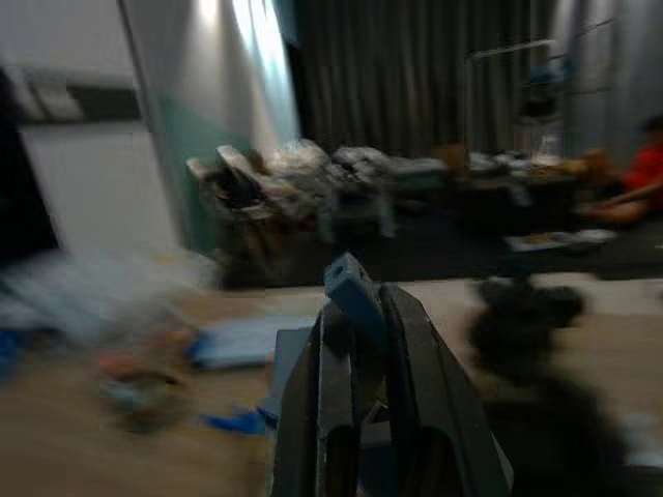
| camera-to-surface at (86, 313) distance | 486 millimeters. |
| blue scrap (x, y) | (348, 288) |
